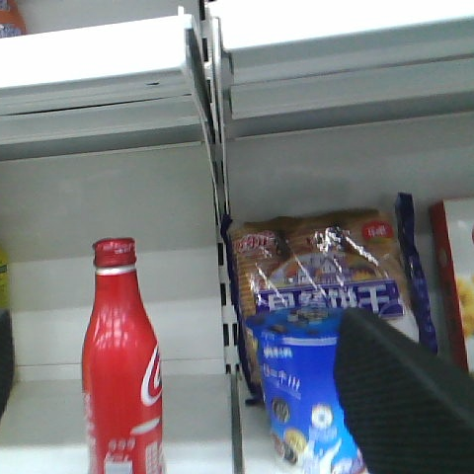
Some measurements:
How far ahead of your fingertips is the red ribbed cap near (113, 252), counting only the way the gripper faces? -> about 18.9 cm
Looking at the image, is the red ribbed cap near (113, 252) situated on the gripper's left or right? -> left
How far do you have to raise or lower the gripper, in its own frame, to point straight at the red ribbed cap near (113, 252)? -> down by 6.1 cm
